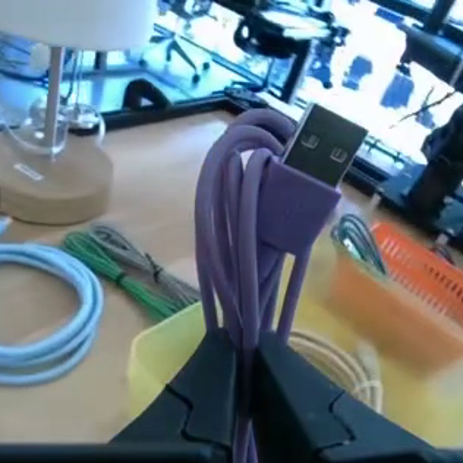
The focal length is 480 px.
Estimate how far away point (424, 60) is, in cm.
116.8
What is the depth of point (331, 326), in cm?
46.6
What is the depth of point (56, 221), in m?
0.47
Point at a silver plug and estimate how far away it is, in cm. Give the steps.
Position in the image: (327, 142)
Edges: (309, 174), (340, 114)
Span in pixels = √((340 − 309)² + (174 − 114)²) = 68 px
True span ≈ 1.4 cm
Depth = focal length × true span ÷ span in pixels = 480 × 1.4 ÷ 68 = 9.9 cm
